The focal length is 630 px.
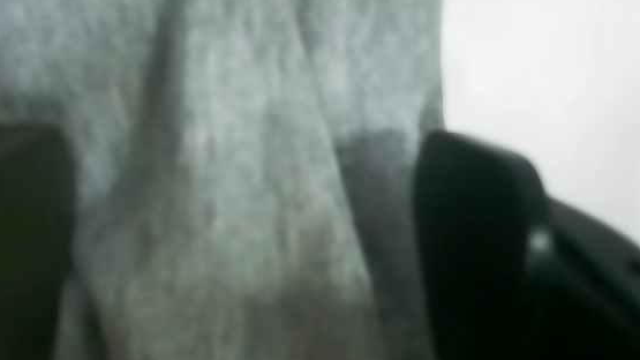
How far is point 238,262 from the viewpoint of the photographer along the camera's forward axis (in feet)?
0.307

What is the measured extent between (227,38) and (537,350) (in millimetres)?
59

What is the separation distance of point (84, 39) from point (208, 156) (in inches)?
1.07

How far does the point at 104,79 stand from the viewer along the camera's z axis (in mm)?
96

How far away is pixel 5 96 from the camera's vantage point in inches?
3.70

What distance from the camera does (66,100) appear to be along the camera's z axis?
3.76 inches

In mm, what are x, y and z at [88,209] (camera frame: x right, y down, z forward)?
(-37, 5, 97)

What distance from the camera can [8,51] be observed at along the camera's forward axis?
9.3cm

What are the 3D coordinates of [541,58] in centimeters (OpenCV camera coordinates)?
(4.1, -2.3, 12.7)

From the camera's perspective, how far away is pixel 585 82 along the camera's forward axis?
12.8 centimetres

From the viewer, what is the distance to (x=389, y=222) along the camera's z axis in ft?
0.338

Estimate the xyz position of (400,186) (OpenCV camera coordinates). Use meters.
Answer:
(0.012, 0.001, 0.103)

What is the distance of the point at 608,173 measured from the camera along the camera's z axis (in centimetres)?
13.0

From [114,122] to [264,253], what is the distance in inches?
1.24

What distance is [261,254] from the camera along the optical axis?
0.308 ft
